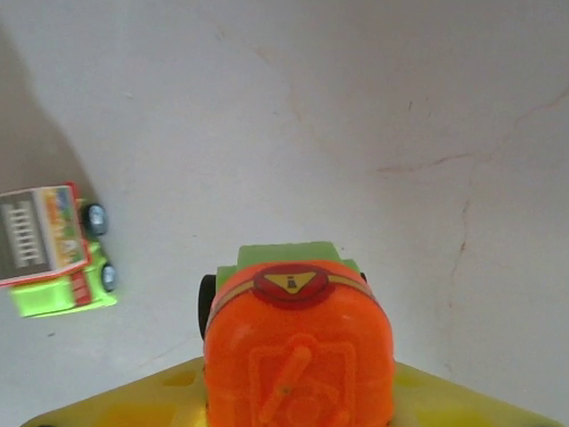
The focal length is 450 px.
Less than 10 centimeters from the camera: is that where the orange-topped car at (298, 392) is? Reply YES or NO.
YES
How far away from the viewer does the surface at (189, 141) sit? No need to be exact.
17 centimeters
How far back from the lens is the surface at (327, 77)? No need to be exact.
17 centimeters
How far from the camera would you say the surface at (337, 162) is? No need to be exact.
17 centimeters
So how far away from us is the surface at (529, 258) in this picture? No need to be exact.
17 centimeters
